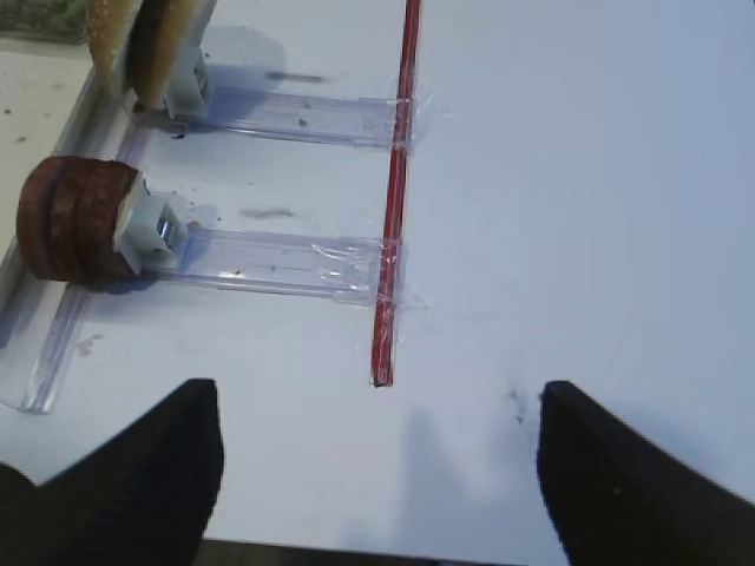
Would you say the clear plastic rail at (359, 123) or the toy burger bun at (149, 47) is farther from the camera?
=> the clear plastic rail
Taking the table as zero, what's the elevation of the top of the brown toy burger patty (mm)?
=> 63 mm
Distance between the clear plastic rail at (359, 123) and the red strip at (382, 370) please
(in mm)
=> 168 mm
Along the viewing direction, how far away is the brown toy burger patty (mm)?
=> 268 mm
